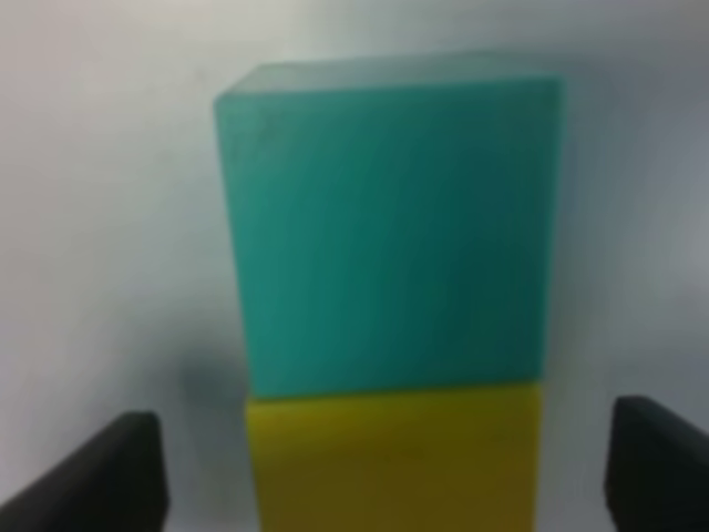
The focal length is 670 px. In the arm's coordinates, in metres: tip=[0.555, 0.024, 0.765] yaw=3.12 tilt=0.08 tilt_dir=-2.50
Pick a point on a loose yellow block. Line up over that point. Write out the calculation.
Loose yellow block: at (393, 459)
Going straight down, the gripper lands at: (378, 441)
Offset right in the image: about 0.000 m
Offset up in the image: about 0.009 m, ignoring height (the point only appears below the landing spot because of the viewpoint)
Image right, in the arm's axes = (cos(yaw), sin(yaw)) = (cos(3.12), sin(3.12)) = (-1.000, 0.022)
Image up, in the arm's axes = (-sin(yaw), cos(yaw)) = (-0.022, -1.000)
Move = offset right * image right + offset up * image up = 0.000 * (-1.000, 0.022) + 0.009 * (-0.022, -1.000) = (0.000, -0.009) m
New position = tip + move = (0.555, 0.024) + (0.000, -0.009) = (0.555, 0.015) m
Length of the move = sqrt(0.000^2 + (-0.009)^2) = 0.009 m
Lined up to begin with (within 0.02 m)? 0.009 < 0.02, so yes
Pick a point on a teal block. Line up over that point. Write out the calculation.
Teal block: at (388, 222)
Going straight down, the gripper lands at: (378, 441)
Offset right in the image: about -0.001 m
Offset up in the image: about 0.046 m
Image right, in the arm's axes = (cos(yaw), sin(yaw)) = (cos(3.12), sin(3.12)) = (-1.000, 0.022)
Image up, in the arm's axes = (-sin(yaw), cos(yaw)) = (-0.022, -1.000)
Move = offset right * image right + offset up * image up = -0.001 * (-1.000, 0.022) + 0.046 * (-0.022, -1.000) = (0.000, -0.046) m
New position = tip + move = (0.555, 0.024) + (0.000, -0.046) = (0.555, -0.022) m
Length of the move = sqrt(0.000^2 + (-0.046)^2) = 0.046 m
Lined up to begin with (within 0.02 m)? 0.046 >= 0.02, so no
